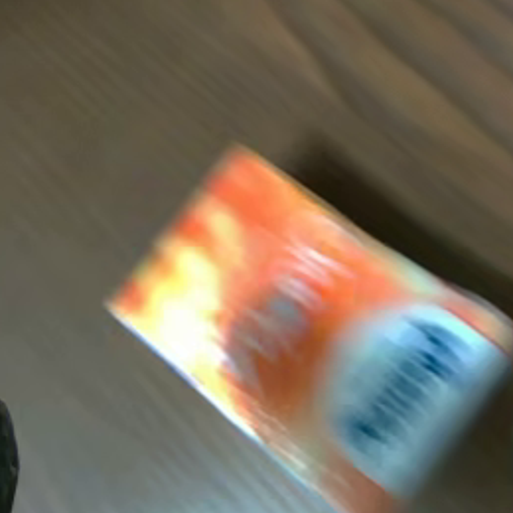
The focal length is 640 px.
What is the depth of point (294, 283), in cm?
13.9
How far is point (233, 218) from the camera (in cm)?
14.8
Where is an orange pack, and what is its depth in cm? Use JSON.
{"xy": [318, 344], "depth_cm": 13.4}
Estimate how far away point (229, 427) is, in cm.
16.4
